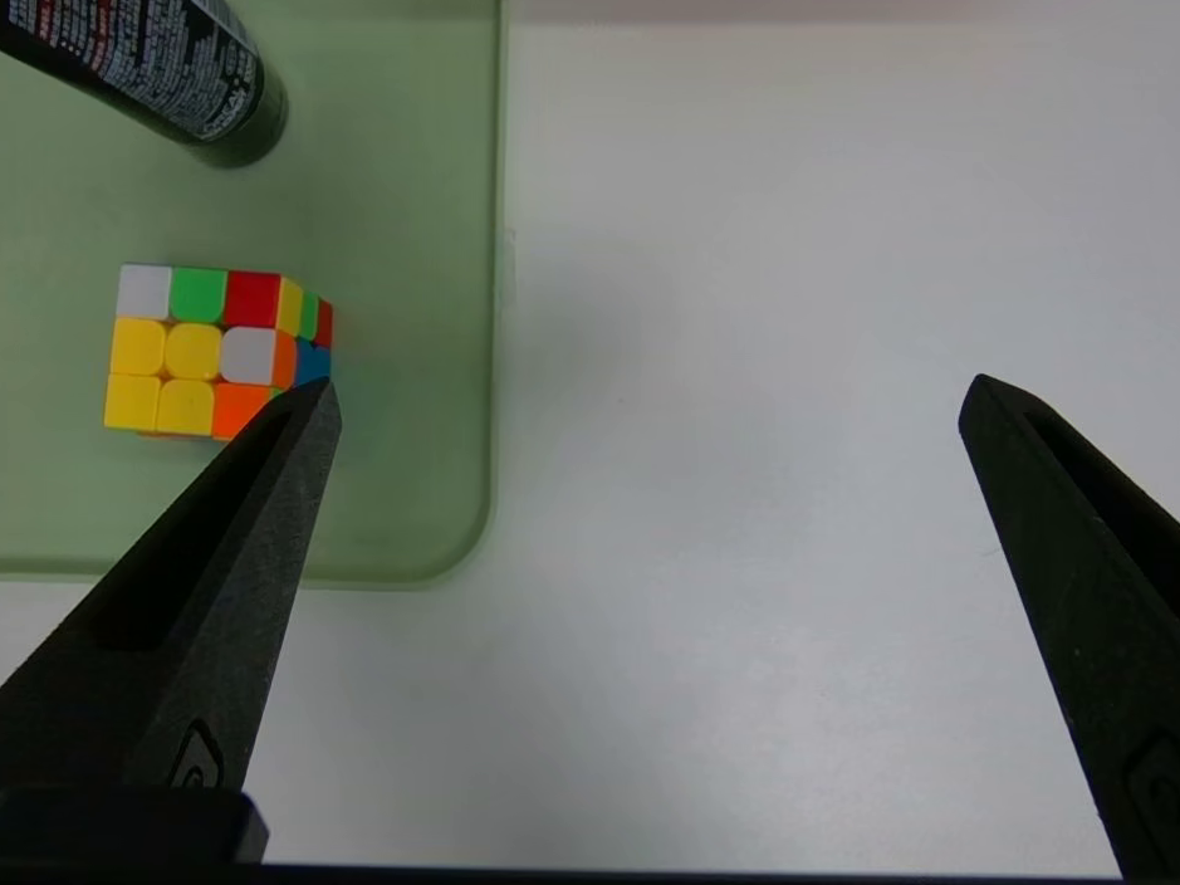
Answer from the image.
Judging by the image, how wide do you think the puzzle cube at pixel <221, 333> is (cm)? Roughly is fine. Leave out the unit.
7

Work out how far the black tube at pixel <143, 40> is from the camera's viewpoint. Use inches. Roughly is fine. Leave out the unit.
10

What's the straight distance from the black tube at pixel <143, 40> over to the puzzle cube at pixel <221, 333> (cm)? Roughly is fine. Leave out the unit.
9

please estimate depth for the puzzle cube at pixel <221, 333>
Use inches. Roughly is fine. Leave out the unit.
10

